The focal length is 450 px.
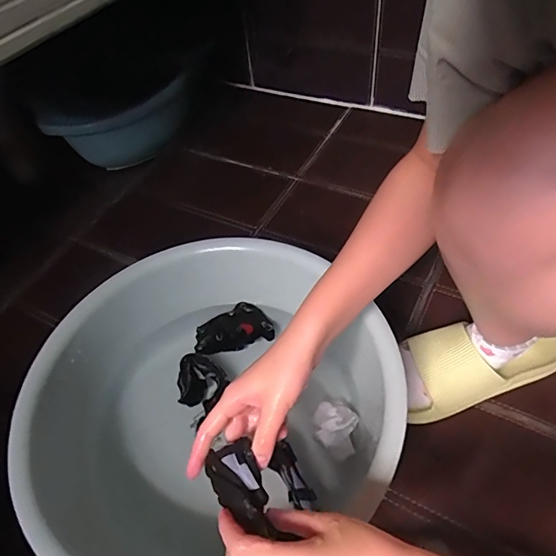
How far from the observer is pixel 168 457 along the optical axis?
548mm

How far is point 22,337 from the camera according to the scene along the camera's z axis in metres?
0.740

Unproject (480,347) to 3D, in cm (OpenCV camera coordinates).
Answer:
(23.5, 8.1, 51.9)

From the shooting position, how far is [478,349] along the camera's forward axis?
20.47 inches

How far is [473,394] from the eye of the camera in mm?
536

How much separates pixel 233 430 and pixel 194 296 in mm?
259

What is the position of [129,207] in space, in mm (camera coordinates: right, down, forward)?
(-288, -136, 867)

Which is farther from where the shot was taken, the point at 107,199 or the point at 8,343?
the point at 107,199

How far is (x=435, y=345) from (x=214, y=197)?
505 mm

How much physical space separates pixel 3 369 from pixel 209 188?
47.1 centimetres

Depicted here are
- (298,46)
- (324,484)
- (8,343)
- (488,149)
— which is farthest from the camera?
(298,46)

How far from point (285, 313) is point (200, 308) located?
0.122 m

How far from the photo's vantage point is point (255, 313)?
2.037 ft

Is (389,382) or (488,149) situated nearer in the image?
(488,149)

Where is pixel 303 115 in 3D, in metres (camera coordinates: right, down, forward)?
(0.057, -0.359, 0.990)

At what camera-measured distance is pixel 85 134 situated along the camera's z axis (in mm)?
826

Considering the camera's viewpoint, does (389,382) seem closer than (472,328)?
Yes

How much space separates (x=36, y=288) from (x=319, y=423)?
0.544m

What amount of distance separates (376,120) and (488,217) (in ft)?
2.493

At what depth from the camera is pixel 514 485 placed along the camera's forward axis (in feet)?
1.713

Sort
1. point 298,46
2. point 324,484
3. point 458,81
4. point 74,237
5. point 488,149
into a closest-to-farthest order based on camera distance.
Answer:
point 488,149 → point 458,81 → point 324,484 → point 74,237 → point 298,46

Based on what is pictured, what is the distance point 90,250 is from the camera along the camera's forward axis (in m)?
0.808

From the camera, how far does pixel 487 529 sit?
0.500m
